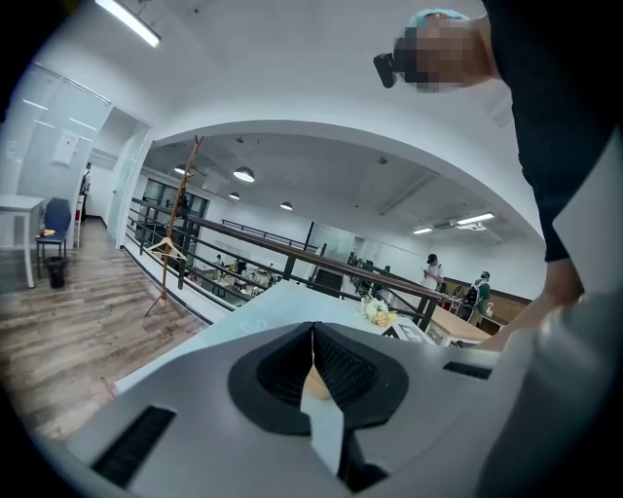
Question: Check the photo: how much farther is the spot at x=434, y=277 than the spot at x=416, y=292, in feet? Answer in JSON.
Answer: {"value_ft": 4.8}

Question: Check the photo: how much farther is the spot at x=322, y=136 than the spot at x=391, y=316, in feet? Answer in JSON.
Answer: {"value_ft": 1.8}

Question: Check the photo: how much farther is the spot at x=242, y=235 than the spot at x=222, y=327, in feet? Answer in JSON.
Answer: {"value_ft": 2.8}

Question: How far back from the lens is the spot at x=430, y=282, in feet? Answer in JSON.
Answer: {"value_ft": 8.5}

Question: How far are the spot at x=416, y=292 and the spot at x=322, y=136 from each other, in feet? Answer in JSON.
Answer: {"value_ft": 5.4}

Question: Straight-line distance, the spot at x=391, y=316 to the spot at x=242, y=235, in feet? Answer in JSON.
Answer: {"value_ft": 4.2}

